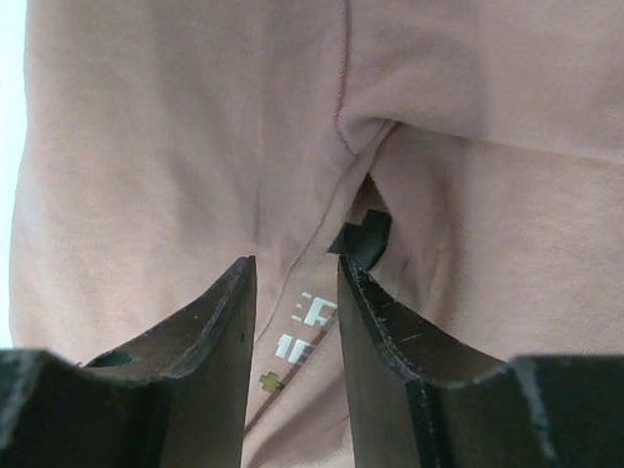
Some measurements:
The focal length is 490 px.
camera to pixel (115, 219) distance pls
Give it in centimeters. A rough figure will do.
18cm
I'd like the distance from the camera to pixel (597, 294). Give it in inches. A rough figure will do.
6in
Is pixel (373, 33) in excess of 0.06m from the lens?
yes
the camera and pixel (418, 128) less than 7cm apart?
no
